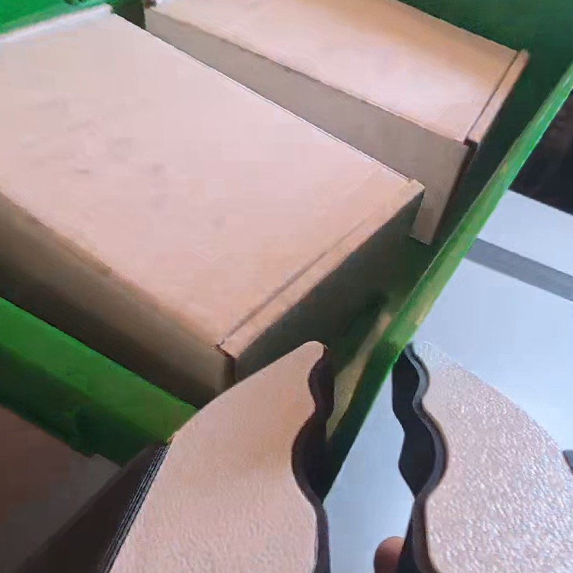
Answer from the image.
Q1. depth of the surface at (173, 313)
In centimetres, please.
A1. 15.8 centimetres

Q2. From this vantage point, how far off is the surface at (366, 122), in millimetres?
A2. 252 millimetres

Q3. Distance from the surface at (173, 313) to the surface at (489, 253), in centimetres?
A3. 46.3 centimetres

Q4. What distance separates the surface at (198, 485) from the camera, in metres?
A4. 0.085 metres

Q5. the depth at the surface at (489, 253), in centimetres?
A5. 55.6 centimetres

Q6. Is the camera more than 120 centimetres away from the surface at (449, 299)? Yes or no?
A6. no

